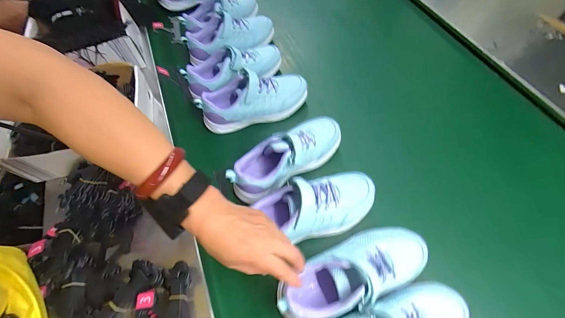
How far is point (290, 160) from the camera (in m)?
0.45
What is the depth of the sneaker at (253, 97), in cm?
56.8
